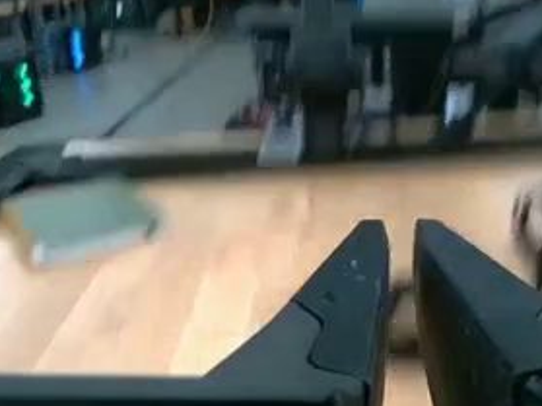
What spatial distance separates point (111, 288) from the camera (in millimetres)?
545

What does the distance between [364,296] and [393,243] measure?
1.641ft

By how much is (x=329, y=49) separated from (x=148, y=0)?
5.528 m

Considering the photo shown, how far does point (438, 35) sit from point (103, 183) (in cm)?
60.1

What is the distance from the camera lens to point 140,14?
5.882 meters

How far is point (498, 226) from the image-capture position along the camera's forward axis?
1.881 feet

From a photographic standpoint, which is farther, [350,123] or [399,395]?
[350,123]

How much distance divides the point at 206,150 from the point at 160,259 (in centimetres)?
27.2

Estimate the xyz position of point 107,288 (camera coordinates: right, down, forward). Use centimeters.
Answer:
(-13.3, 6.9, 54.6)

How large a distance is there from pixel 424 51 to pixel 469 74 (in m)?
0.091

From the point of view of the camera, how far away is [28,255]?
616mm

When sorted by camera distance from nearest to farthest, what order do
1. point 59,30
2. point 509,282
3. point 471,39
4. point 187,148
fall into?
point 509,282
point 187,148
point 471,39
point 59,30

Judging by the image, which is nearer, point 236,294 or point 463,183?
point 236,294

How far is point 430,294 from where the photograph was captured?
3.52 inches

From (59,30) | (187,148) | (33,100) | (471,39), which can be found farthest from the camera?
(59,30)

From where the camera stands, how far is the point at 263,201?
27.42 inches

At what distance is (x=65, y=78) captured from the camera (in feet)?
19.434

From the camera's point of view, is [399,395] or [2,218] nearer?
[399,395]

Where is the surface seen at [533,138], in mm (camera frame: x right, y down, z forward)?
(329, -80, 756)

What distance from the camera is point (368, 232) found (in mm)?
101

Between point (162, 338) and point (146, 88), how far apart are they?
5.055 metres

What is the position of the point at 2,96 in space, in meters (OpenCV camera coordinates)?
(-1.945, -0.791, 4.776)

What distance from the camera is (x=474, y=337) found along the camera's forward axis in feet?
0.231
